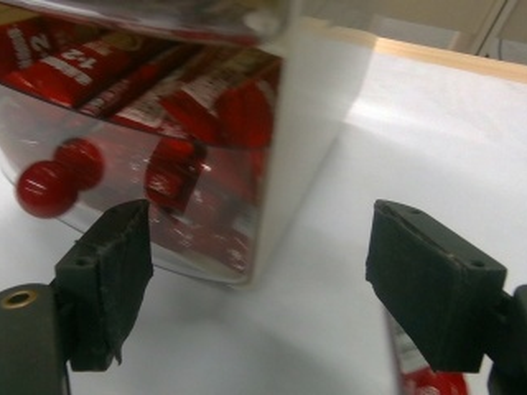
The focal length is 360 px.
the round red knob at (46, 190) span across: 1.6 cm.
the round red knob at (46, 190) z-depth: 10.1 cm.
